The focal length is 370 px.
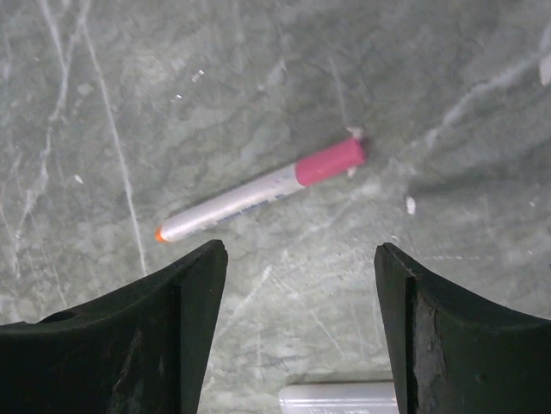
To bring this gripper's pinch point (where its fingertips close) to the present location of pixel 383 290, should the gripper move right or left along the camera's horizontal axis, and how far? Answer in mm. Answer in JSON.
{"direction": "right", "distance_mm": 28}

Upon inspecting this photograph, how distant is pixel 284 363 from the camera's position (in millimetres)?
232

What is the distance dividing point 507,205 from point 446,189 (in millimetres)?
26

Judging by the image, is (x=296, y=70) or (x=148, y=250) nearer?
(x=296, y=70)

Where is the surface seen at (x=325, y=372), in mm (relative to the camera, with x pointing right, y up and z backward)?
(31, -99, -223)

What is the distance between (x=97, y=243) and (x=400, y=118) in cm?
19.7

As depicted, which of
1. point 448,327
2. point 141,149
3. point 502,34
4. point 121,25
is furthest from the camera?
point 141,149

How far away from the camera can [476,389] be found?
59 mm

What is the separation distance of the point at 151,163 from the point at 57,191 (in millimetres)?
75

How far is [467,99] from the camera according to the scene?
0.142 m

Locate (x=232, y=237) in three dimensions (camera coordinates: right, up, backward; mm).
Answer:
(-23, -17, -208)

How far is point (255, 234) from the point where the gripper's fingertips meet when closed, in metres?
0.057

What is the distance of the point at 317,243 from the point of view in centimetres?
19.1

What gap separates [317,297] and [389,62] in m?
0.124

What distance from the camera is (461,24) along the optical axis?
0.133m

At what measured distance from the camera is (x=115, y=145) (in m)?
0.211

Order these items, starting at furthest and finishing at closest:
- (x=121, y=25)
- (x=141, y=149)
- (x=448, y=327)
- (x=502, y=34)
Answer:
(x=141, y=149)
(x=121, y=25)
(x=502, y=34)
(x=448, y=327)

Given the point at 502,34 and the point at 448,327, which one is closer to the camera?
the point at 448,327

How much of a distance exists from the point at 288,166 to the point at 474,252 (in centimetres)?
9.5

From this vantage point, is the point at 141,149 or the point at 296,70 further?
the point at 141,149

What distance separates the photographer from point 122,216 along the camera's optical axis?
230mm

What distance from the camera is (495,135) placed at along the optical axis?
0.469 ft

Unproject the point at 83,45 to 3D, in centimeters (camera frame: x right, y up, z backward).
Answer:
(-9.4, 8.0, -19.4)

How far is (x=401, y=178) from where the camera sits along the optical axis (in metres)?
0.163

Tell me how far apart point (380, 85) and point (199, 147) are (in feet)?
0.309

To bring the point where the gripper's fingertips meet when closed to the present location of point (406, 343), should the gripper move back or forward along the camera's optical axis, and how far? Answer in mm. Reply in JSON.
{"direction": "back", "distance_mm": 52}

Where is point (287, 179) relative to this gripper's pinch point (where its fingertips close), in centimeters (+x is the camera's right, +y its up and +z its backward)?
(-0.4, 3.0, -2.4)
